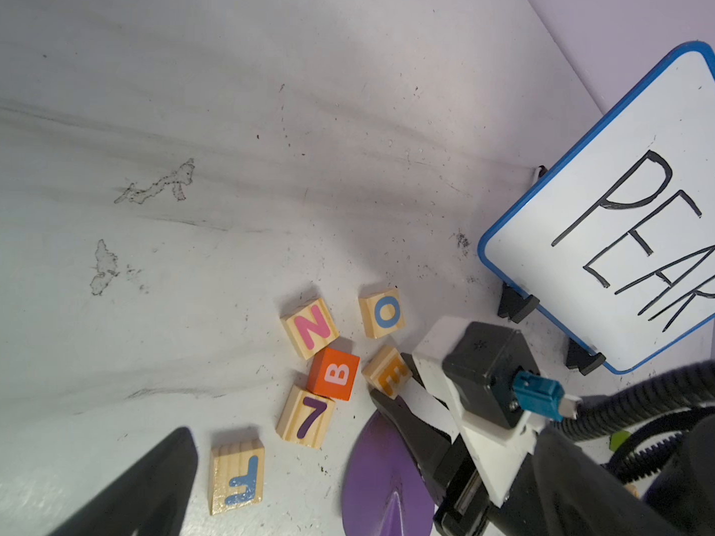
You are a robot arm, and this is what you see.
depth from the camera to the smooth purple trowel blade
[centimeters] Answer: about 24 cm
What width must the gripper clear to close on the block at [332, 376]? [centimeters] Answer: about 3 cm
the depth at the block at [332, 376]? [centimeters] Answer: about 23 cm
